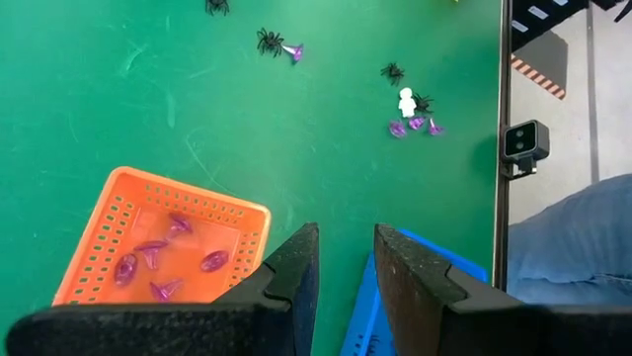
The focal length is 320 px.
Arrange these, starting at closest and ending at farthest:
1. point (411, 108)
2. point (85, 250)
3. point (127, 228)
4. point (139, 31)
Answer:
point (85, 250)
point (127, 228)
point (139, 31)
point (411, 108)

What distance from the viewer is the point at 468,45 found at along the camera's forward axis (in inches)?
18.20

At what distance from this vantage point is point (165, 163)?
277 mm

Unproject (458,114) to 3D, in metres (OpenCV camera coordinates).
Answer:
(0.186, -0.089, 0.424)

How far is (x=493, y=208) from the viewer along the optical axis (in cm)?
41.0

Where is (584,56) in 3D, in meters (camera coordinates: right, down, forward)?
(1.815, -0.847, 2.162)

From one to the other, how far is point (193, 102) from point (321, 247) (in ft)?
0.603

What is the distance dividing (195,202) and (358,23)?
0.979 ft

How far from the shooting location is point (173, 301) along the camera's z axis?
25.3cm

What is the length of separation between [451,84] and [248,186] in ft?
1.019

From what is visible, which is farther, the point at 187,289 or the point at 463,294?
the point at 187,289

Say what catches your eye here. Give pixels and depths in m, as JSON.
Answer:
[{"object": "orange tray", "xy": [109, 267], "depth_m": 0.232}]

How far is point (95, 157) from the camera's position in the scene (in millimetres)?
258

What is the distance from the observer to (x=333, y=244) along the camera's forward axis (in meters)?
0.317

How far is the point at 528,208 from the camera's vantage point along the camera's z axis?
163.8 centimetres

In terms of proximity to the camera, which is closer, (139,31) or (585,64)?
(139,31)

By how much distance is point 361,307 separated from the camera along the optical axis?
0.291m

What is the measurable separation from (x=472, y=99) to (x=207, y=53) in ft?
1.136
